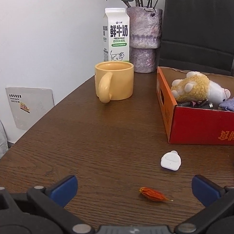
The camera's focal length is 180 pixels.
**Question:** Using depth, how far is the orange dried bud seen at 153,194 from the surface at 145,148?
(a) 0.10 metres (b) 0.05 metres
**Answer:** (a)

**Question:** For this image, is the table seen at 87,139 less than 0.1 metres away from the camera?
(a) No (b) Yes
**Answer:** (a)

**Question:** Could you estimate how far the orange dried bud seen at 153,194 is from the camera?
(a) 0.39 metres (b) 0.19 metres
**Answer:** (b)

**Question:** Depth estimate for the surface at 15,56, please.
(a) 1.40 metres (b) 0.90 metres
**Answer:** (b)

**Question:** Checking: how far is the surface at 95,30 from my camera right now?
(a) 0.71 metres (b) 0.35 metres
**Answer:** (a)

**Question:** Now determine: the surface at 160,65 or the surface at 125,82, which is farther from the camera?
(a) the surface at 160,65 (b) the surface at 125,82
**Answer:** (a)

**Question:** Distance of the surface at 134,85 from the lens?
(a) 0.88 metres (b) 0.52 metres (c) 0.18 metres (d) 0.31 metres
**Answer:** (b)

